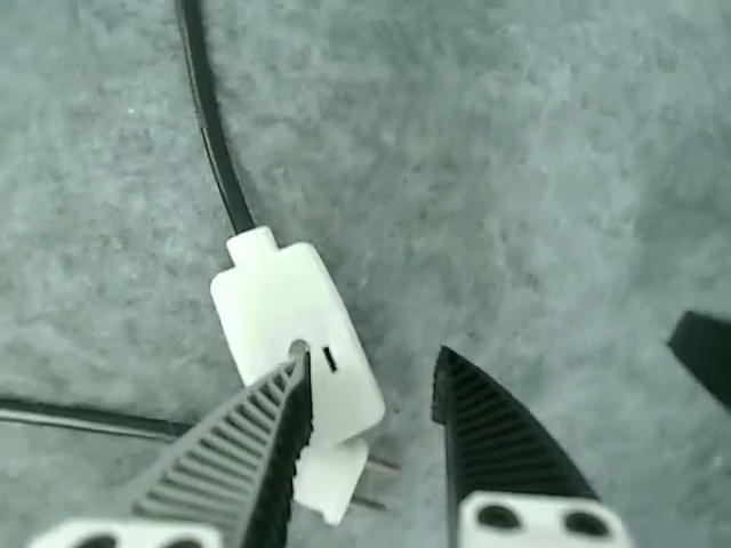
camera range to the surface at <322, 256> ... 0.15 metres.
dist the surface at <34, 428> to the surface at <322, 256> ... 0.09 metres.
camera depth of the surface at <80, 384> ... 0.13 metres.
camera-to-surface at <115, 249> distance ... 0.13 metres.
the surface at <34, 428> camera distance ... 0.13 metres.
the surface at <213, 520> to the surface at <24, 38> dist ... 0.12 metres.
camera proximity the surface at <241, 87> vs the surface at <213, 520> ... The surface at <213, 520>.
